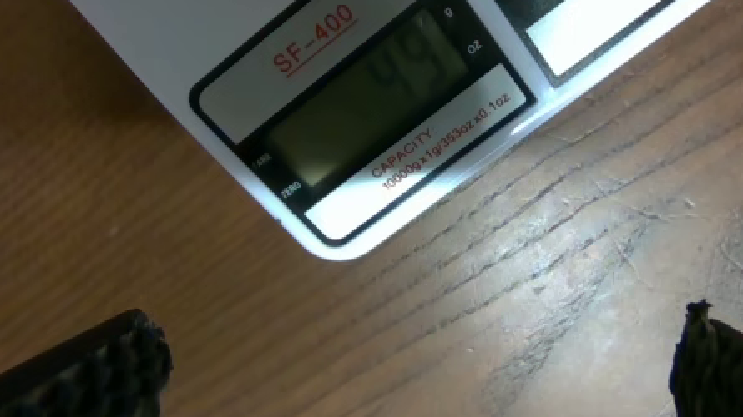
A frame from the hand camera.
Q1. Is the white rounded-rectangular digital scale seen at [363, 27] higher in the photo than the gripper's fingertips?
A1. Yes

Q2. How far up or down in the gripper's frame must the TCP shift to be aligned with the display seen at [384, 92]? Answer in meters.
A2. Up: 0.027 meters

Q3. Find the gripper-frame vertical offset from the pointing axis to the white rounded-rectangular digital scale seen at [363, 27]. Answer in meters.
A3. Up: 0.043 meters

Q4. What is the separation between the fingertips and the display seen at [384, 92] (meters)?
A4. Roughly 0.065 meters

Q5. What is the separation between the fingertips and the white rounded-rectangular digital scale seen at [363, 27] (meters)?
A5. Roughly 0.075 meters

